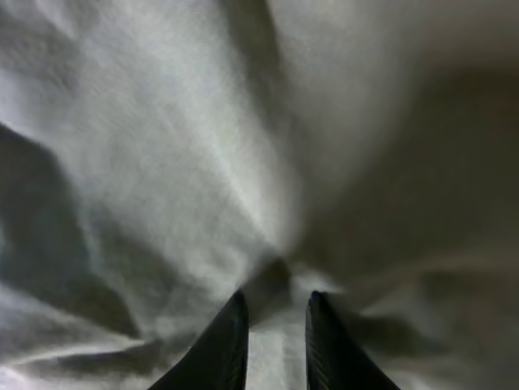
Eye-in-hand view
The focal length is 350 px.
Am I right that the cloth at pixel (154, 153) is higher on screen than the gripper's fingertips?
yes
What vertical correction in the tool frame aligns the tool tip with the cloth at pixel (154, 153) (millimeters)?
up: 40
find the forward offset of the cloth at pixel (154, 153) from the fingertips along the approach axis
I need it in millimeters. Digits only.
23
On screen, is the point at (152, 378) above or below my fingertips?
below
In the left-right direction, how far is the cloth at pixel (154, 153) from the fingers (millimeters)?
left: 35
